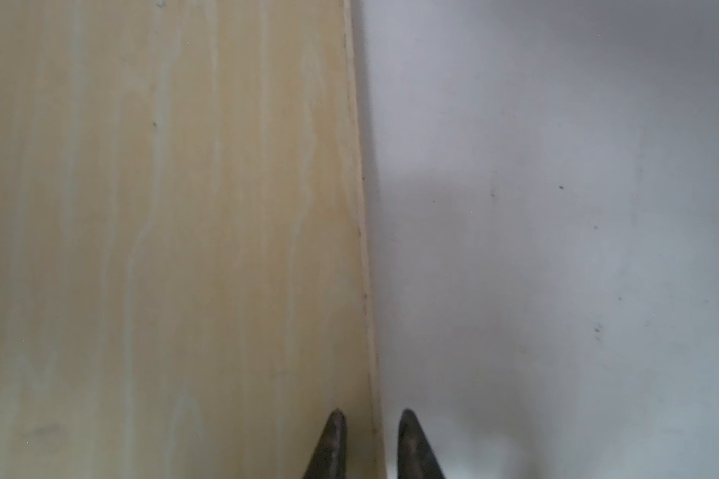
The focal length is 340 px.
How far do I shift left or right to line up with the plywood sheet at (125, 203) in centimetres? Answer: left: 7.1 centimetres
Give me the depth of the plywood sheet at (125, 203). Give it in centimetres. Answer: around 9.8 centimetres
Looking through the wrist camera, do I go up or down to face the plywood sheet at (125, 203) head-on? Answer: up
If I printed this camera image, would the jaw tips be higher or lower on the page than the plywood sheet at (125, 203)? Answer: lower
